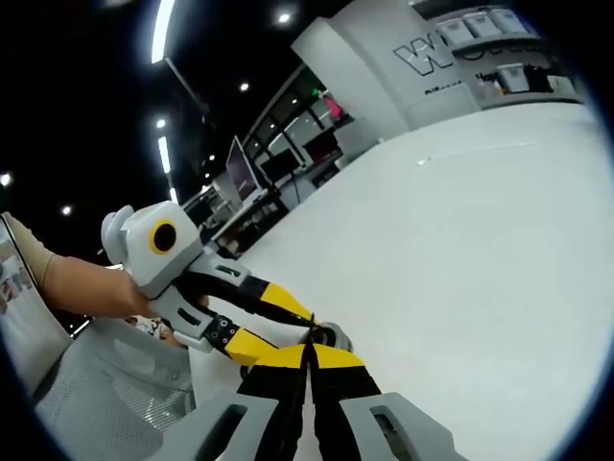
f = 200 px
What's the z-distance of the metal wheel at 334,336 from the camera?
about 5 inches
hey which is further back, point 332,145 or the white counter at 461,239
point 332,145
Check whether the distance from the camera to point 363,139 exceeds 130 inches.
no
